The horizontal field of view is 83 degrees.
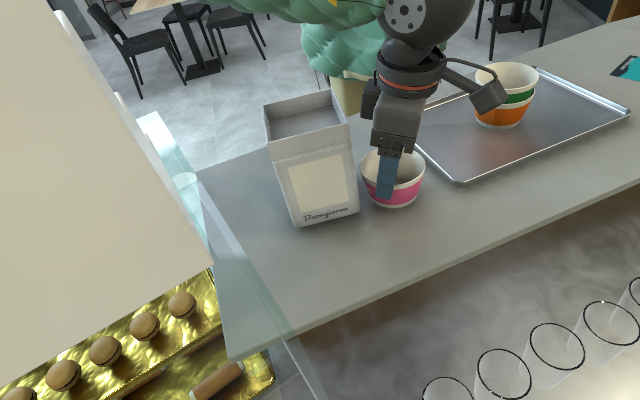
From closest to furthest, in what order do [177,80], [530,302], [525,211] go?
1. [525,211]
2. [530,302]
3. [177,80]

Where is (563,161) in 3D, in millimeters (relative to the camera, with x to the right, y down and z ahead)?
(338, -53, 500)

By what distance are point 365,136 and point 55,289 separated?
49.1 centimetres

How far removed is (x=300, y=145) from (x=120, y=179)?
216 mm

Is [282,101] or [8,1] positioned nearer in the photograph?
[8,1]

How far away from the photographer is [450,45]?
10.747ft

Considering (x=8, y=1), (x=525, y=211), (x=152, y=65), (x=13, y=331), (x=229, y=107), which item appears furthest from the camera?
(x=152, y=65)

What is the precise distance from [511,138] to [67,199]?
22.11 inches

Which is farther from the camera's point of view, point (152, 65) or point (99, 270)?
point (152, 65)

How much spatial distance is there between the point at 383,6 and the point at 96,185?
0.847ft

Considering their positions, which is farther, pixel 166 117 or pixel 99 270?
pixel 166 117

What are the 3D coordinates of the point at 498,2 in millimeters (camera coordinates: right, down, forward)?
(1333, -1475, 2690)

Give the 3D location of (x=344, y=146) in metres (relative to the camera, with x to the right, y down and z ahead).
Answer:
(0.028, -0.061, 0.413)

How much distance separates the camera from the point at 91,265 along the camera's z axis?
0.235 metres

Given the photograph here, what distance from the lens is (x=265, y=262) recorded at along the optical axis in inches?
18.30

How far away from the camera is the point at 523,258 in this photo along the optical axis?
694mm

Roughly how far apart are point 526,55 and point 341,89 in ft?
2.340

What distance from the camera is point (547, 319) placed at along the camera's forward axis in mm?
607

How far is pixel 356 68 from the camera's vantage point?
1160 millimetres

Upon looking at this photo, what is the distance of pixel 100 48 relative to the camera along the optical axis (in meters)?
5.052

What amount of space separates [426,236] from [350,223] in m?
0.100

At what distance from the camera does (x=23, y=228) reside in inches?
7.91

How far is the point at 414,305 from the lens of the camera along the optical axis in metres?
0.665
